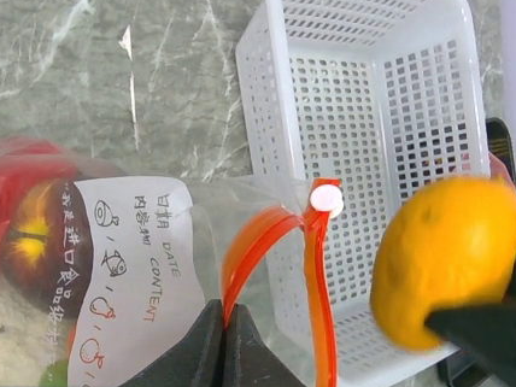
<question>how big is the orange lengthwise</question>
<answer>Around 3.3 inches long.</answer>
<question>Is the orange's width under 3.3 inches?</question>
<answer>Yep.</answer>
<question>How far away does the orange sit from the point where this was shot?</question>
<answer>7.9 inches or so.</answer>
